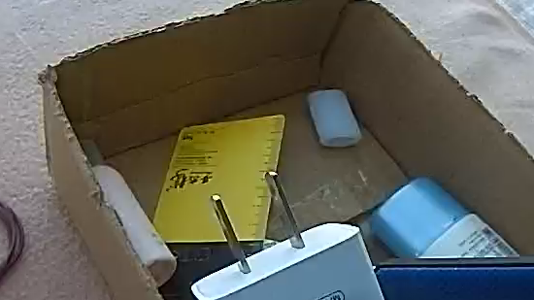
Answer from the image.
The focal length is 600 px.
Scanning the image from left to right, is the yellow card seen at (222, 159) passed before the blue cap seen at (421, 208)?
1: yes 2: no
1

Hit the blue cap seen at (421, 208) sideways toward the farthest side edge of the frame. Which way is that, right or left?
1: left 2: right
1

